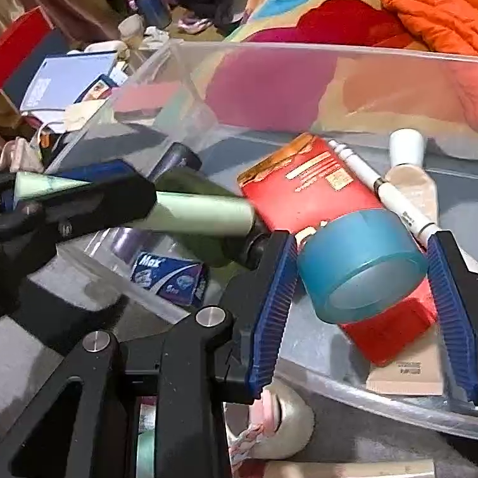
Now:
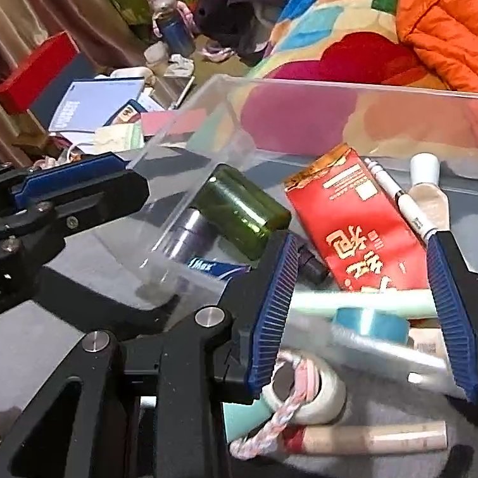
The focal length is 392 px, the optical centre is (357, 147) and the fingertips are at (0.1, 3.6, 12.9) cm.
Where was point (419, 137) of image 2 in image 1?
[401, 109]
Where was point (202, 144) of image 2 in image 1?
[167, 119]
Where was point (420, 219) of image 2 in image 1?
[409, 213]
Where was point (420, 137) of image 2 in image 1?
[403, 110]
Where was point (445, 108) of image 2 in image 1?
[432, 75]
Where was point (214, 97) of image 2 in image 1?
[169, 65]
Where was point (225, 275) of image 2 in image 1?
[176, 273]
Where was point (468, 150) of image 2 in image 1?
[458, 126]
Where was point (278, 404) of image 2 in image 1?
[232, 438]
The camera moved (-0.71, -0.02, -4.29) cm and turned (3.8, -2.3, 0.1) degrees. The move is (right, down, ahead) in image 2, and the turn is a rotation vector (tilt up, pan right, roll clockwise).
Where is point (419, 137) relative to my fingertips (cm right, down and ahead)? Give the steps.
Match in image 1: (401, 109)
Lens distortion: small
Corrected for the turn = (401, 109) rotated by (-3.8, 2.3, -0.1) degrees = (417, 135)
Parallax in x = 417 - 419 = -2 px, too small to triangulate
Estimated depth: about 26.3 cm
Right of the camera = (x - centre x) * depth / focal length = (419 - 357) * 26.3 / 392 = 4.2 cm
Down from the camera = (y - centre y) * depth / focal length = (137 - 147) * 26.3 / 392 = -0.7 cm
Offset = (right, down, depth) - fingertips = (4.2, -0.7, 26.3) - (0.1, 3.6, 12.9) = (4.1, -4.3, 13.4) cm
Between the fingers? no
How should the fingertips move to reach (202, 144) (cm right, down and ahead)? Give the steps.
Match in image 1: (167, 119)
Lens distortion: too large to triangulate
Estimated depth: about 29.2 cm
Right of the camera: about -12.3 cm
Down from the camera: about -0.3 cm
Offset = (right, down, depth) - fingertips = (-12.3, -0.3, 29.2) - (0.1, 3.6, 12.9) = (-12.4, -3.9, 16.3) cm
Between the fingers? no
